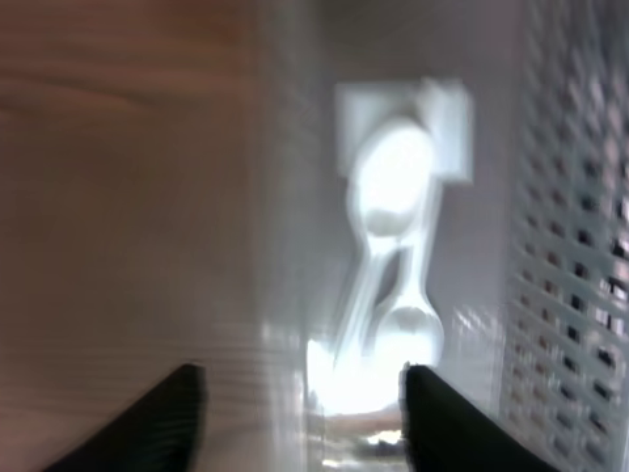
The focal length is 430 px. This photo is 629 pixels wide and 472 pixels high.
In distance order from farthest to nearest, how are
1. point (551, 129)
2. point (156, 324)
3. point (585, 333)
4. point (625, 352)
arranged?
point (156, 324)
point (551, 129)
point (585, 333)
point (625, 352)

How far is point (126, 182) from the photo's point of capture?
0.23 meters

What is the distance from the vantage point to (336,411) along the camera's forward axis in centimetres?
25.1

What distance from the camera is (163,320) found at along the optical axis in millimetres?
243

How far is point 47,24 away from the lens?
21.1 cm

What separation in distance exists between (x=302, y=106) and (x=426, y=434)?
175 millimetres

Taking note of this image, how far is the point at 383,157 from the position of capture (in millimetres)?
222

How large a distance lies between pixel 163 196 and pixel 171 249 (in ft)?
0.10

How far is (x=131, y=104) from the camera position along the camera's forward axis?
0.717 ft

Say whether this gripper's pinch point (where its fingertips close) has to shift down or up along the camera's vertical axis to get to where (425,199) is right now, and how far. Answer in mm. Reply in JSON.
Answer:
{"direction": "up", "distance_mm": 53}

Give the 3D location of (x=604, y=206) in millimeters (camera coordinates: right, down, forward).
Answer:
(107, -11, 160)

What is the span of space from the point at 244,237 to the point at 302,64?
9.5cm

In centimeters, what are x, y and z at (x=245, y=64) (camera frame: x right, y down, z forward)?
(-3.5, -8.7, 21.4)

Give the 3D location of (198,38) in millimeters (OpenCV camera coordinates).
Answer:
(-59, -100, 212)

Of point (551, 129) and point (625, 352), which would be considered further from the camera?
point (551, 129)

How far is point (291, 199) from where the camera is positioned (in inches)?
8.97

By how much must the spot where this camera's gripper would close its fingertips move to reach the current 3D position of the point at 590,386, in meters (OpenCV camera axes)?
(0.114, 0.026, 0.076)

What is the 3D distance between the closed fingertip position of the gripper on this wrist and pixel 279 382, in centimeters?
16.4

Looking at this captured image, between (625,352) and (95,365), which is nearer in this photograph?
(625,352)

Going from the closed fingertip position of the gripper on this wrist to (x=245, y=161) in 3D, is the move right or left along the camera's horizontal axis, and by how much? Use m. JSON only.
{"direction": "left", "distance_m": 0.032}

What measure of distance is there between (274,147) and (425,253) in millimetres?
98

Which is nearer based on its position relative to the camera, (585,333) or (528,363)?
(585,333)

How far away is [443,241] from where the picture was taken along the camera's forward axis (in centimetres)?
23.0

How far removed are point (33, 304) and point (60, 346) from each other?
3.0cm

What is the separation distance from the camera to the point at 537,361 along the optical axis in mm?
209

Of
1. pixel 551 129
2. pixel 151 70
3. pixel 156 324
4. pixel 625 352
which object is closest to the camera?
pixel 625 352

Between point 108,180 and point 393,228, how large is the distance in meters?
0.16
